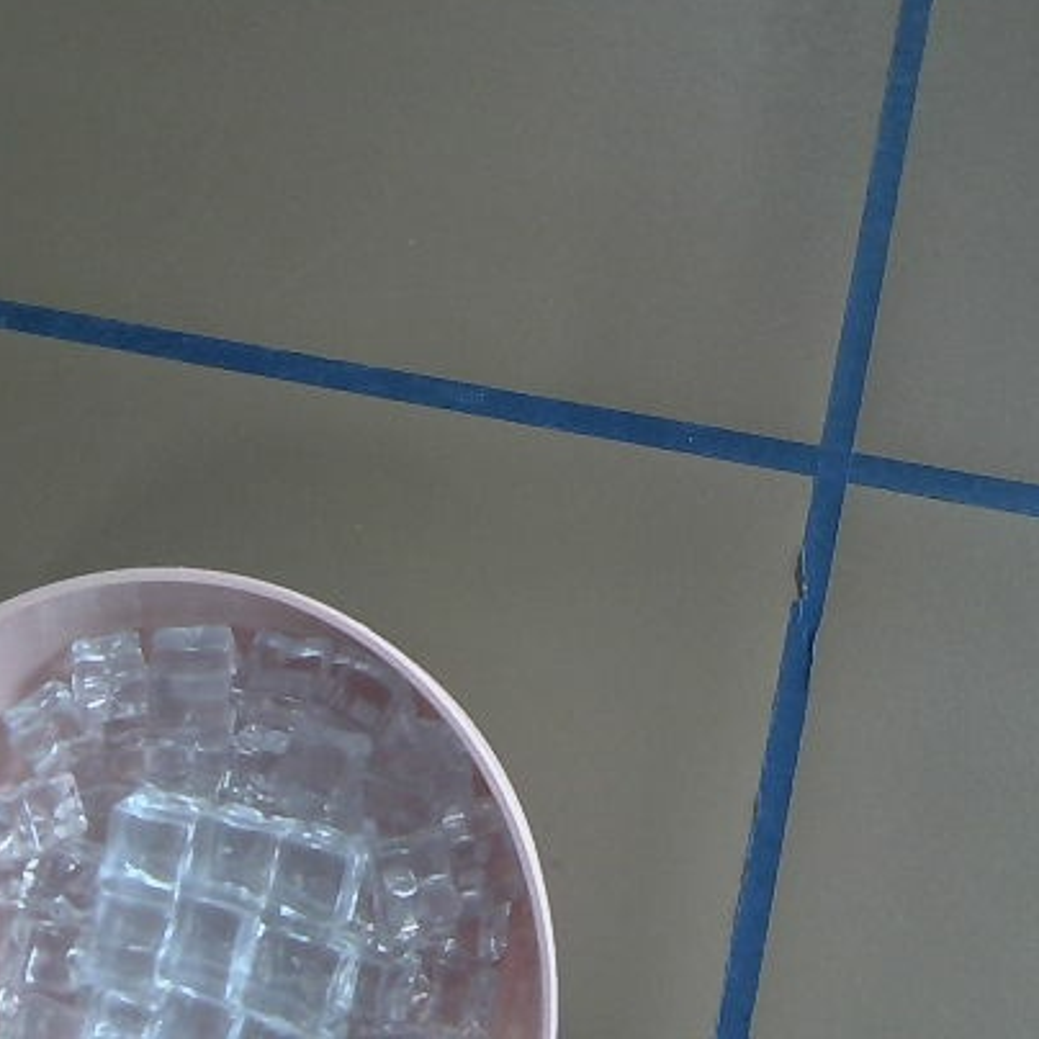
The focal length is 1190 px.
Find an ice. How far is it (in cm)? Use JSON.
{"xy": [302, 986], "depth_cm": 32.2}
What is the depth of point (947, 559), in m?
0.375
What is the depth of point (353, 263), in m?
0.406
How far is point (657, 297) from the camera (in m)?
0.395
